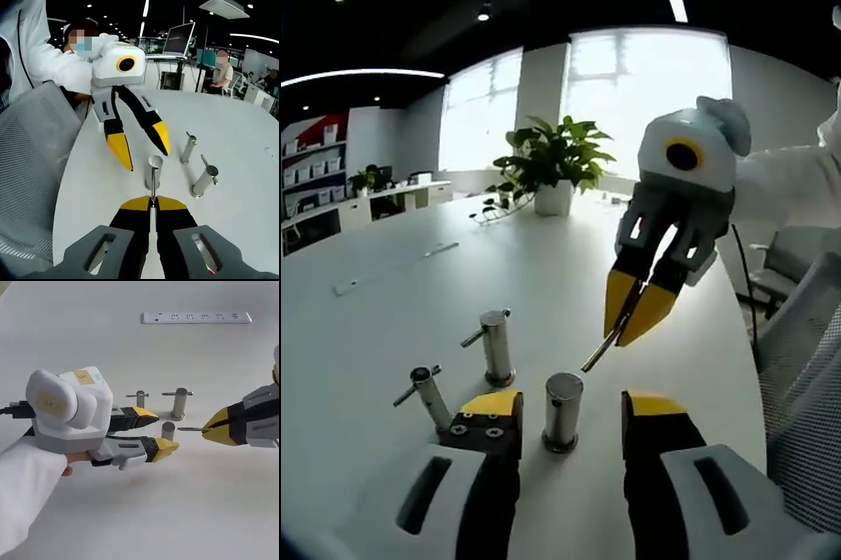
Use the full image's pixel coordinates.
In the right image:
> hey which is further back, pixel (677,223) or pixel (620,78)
pixel (620,78)
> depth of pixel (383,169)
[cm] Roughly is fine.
265
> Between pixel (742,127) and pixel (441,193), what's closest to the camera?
pixel (742,127)
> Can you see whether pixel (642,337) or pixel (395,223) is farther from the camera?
pixel (395,223)
